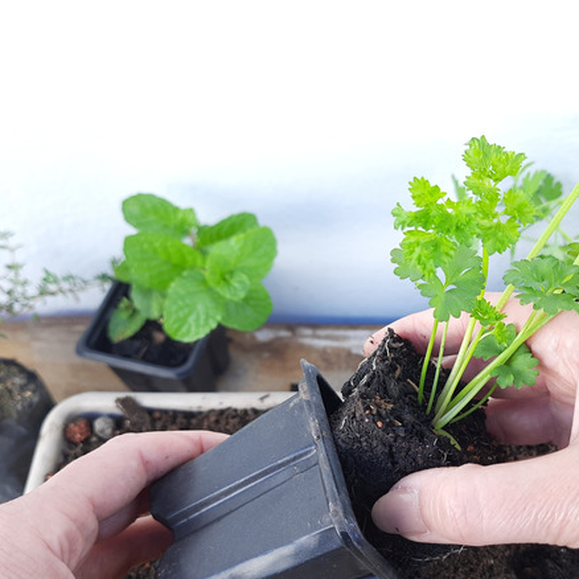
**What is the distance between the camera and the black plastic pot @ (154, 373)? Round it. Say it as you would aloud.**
forty-three centimetres

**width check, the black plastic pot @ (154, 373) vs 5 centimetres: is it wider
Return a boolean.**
true

